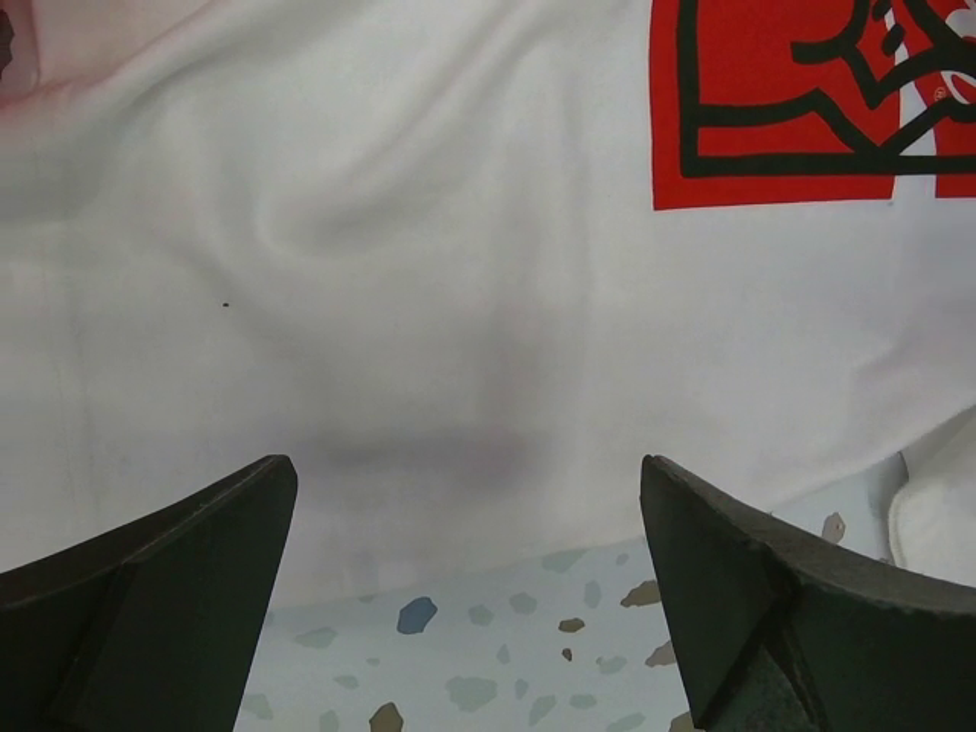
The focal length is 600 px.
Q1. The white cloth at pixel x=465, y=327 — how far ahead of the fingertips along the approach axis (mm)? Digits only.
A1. 62

